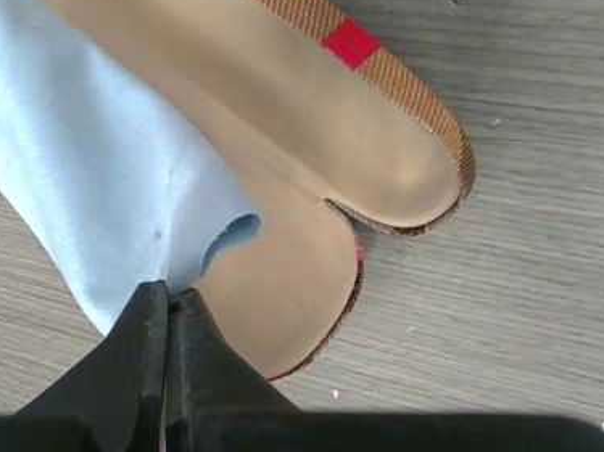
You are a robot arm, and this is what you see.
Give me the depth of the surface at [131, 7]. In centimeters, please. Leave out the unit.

19.7

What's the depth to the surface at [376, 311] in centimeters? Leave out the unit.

22.7

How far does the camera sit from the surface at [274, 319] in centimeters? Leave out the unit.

19.5

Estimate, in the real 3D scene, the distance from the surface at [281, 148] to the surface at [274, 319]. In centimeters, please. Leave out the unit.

4.9

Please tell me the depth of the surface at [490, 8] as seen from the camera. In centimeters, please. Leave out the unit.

18.9

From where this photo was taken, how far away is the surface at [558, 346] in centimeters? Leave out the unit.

21.6

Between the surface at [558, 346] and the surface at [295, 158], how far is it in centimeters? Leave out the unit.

9.3

